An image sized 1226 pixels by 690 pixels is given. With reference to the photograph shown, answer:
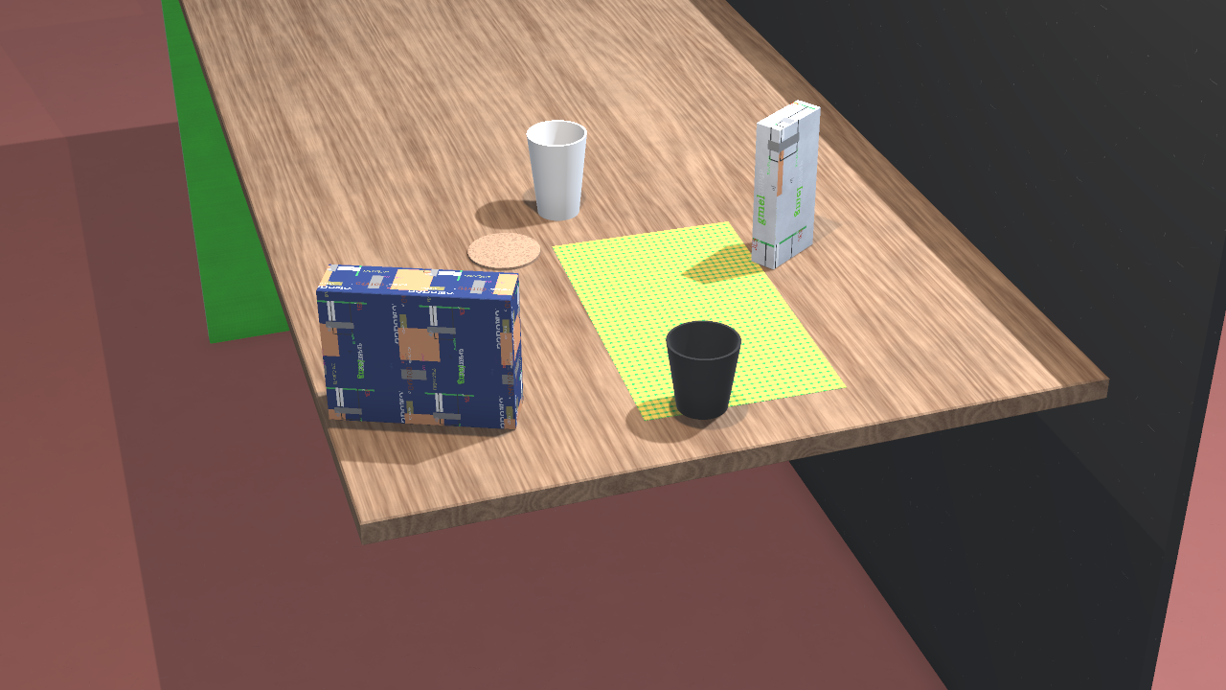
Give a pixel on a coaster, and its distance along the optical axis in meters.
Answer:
[504,251], 2.379 meters

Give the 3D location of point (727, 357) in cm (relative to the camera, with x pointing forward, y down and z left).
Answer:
(201.1, 1.4, -12.4)

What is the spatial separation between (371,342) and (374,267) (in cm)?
8.2

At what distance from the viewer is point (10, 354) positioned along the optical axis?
12.754 ft

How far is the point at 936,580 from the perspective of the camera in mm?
2974

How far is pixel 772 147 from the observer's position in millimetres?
2258

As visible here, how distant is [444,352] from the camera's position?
199.9 cm

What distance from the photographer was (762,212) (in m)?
2.31

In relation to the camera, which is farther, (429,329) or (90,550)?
(90,550)

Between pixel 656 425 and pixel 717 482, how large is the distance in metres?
1.46

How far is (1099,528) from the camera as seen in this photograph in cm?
244.1

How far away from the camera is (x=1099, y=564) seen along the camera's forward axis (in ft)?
8.06

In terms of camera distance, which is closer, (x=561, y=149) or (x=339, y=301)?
(x=339, y=301)

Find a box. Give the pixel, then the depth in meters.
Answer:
(784, 183), 2.291 meters

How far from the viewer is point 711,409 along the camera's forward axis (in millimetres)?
2050

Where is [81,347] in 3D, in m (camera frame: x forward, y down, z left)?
(3.908, 0.005, 1.118)

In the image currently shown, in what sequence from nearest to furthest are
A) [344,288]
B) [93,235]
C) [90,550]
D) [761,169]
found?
[344,288] < [761,169] < [90,550] < [93,235]

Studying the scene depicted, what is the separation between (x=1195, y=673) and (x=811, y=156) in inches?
49.82

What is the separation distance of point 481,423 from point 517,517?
137.7 centimetres
